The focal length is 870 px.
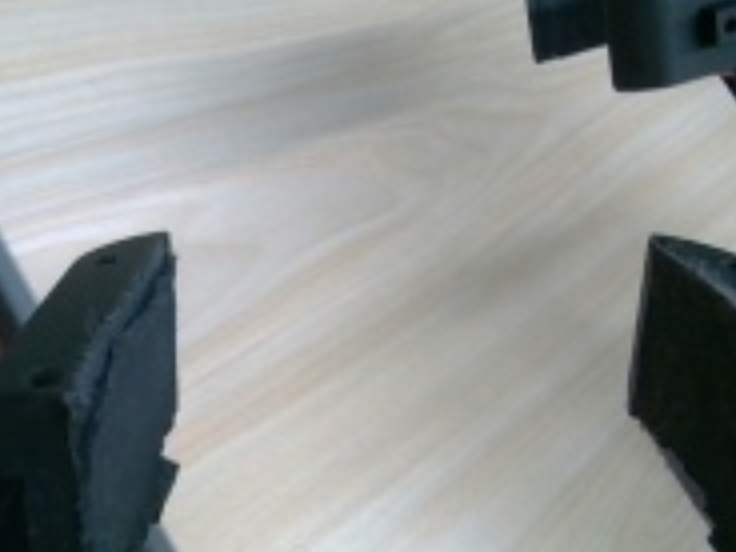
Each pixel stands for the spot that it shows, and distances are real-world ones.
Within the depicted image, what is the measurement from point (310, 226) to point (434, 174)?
75 mm

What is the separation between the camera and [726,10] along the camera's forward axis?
0.624 ft

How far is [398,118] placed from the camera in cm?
36.4

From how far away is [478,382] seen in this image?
32.6 centimetres

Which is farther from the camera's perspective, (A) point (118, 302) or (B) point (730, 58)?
(B) point (730, 58)

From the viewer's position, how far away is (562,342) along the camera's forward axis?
36.5 centimetres

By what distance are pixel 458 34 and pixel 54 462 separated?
1.237ft

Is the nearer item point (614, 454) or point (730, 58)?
point (730, 58)

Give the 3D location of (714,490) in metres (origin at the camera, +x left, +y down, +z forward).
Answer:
(-0.035, 0.021, 0.089)

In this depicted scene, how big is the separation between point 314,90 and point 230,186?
0.066 meters

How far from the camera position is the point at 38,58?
270mm

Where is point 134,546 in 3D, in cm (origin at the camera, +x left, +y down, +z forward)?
(2.4, 2.7, 8.8)

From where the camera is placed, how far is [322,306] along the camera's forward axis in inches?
11.72

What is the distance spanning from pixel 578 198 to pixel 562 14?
0.192m

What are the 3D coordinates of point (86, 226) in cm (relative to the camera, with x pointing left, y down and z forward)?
(8.5, -1.5, 25.7)

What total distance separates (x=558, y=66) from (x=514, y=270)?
0.483 ft

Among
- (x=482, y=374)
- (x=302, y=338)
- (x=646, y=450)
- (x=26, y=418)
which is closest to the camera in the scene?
(x=26, y=418)

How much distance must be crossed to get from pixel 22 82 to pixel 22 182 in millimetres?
36

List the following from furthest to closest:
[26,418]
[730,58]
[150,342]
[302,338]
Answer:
[302,338] > [730,58] > [150,342] > [26,418]

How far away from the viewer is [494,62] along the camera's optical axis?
0.424m

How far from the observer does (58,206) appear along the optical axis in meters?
0.254

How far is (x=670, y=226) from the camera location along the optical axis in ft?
1.495

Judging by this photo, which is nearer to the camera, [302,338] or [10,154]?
[10,154]
